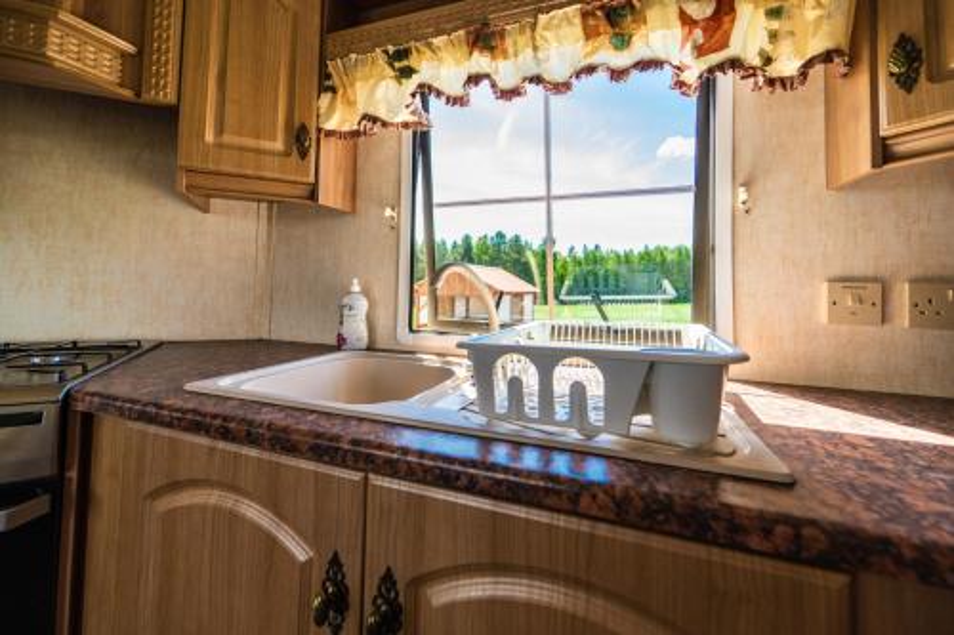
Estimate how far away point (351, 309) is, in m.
1.36
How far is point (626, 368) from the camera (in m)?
0.54
